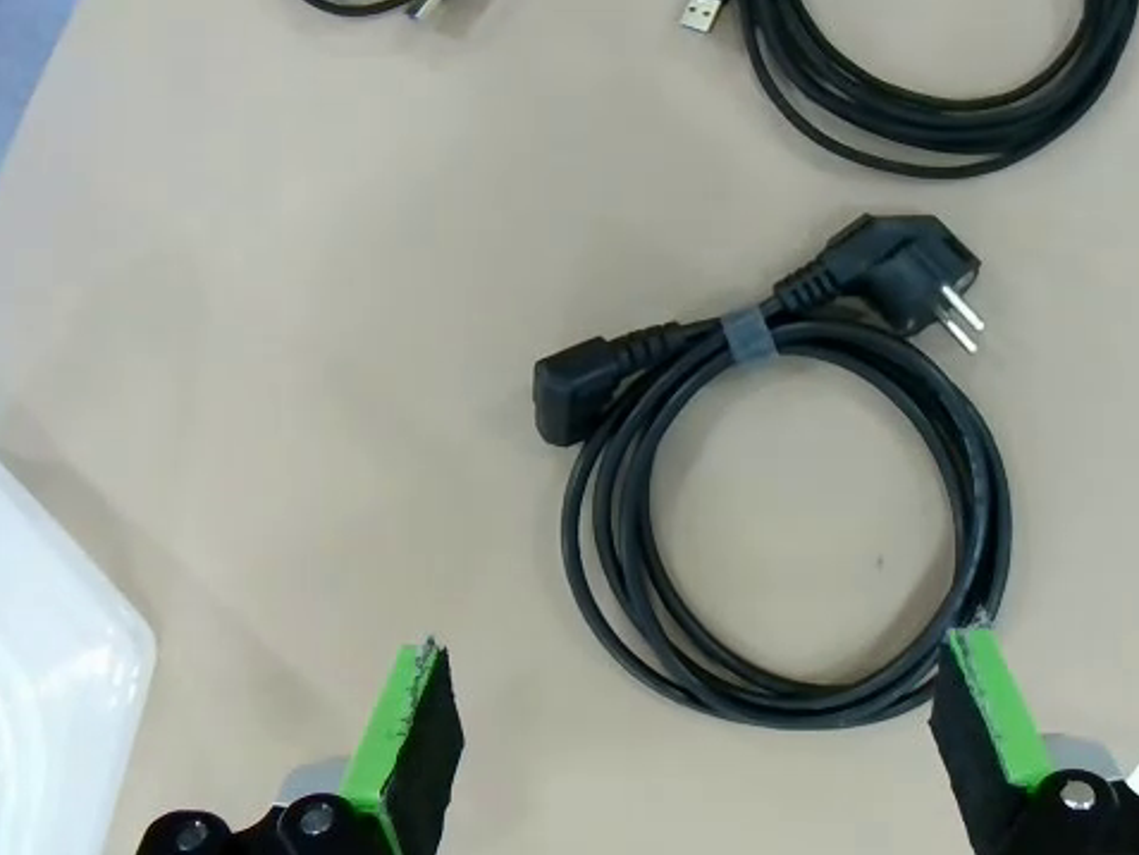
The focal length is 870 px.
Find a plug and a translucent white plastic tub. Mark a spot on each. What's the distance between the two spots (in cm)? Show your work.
Plug: at (901, 263), depth ~ 26.6 cm
Translucent white plastic tub: at (46, 653), depth ~ 24.9 cm
Gap across the image ~ 33.7 cm
Depth gap = 26.6 - 24.9 = 1.7 cm
Distance = sqrt(gap across the image**2 + depth gap**2) = sqrt(33.7**2 + 1.7**2) = 33.7 cm
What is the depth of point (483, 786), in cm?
32.1
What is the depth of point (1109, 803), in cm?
9.1
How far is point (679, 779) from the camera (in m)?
0.31
